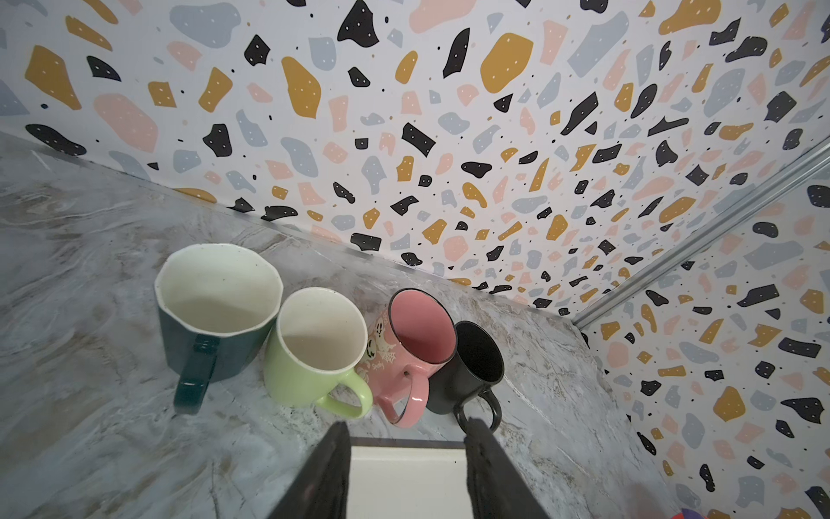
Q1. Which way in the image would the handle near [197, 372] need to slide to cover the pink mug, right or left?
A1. right

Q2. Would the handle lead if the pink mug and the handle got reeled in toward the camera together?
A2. yes

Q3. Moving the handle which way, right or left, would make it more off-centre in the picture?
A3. left

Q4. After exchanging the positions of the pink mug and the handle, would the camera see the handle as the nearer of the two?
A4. no

